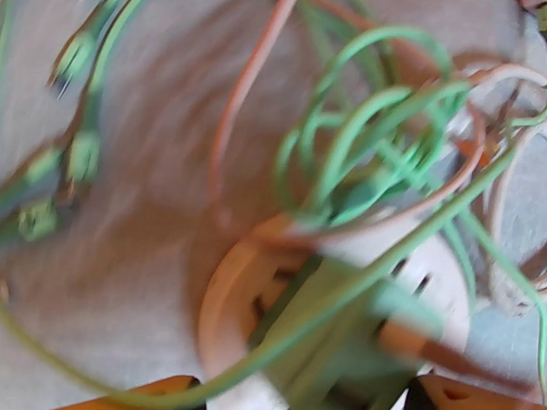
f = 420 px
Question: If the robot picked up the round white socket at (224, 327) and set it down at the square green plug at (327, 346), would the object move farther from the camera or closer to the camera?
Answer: closer

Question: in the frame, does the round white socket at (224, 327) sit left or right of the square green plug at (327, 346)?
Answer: left

